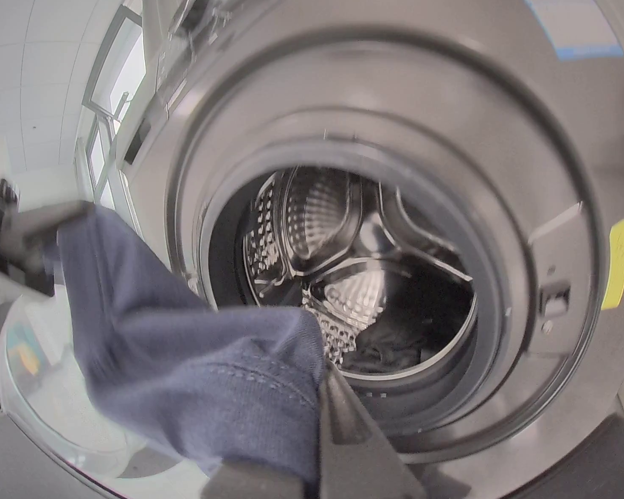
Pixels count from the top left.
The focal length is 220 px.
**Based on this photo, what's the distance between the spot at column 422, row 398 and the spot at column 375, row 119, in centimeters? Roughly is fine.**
My estimate is 26 cm.

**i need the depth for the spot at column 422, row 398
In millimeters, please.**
Estimated at 192 mm.

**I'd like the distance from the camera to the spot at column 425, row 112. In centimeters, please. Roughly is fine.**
Maybe 11 cm.

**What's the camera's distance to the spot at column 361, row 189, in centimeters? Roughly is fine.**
Approximately 42 cm.

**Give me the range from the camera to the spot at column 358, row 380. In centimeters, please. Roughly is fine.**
It's roughly 29 cm from the lens.

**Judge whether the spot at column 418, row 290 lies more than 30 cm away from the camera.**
yep

